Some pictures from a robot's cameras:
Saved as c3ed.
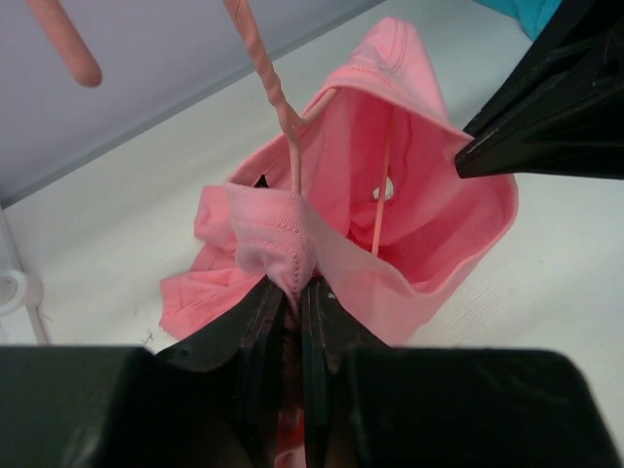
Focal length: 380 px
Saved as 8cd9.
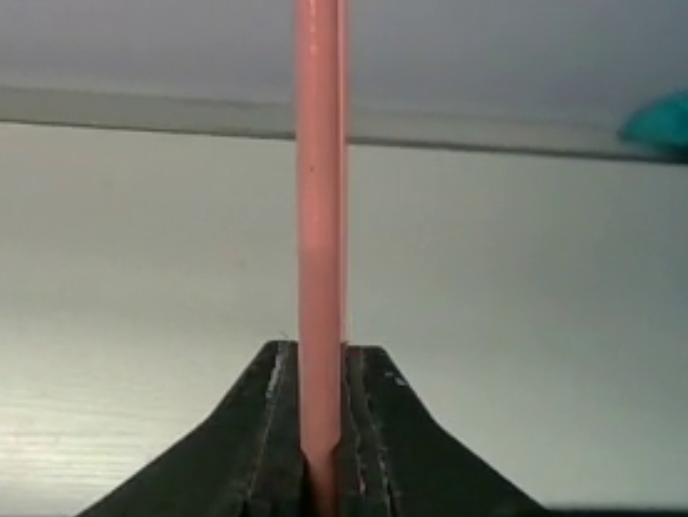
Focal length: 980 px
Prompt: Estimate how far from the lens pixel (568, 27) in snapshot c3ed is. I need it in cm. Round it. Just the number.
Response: 14

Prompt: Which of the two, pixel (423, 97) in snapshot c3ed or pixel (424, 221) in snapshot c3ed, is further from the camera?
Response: pixel (424, 221) in snapshot c3ed

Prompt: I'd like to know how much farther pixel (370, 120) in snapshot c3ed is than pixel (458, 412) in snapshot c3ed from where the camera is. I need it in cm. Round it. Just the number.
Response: 19

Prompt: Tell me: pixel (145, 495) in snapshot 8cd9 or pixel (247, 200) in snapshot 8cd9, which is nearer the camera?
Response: pixel (145, 495) in snapshot 8cd9

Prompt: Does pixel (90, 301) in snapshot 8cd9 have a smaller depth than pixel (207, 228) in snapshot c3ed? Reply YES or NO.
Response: NO

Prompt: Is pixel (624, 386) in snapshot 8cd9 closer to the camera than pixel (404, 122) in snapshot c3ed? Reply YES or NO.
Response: NO

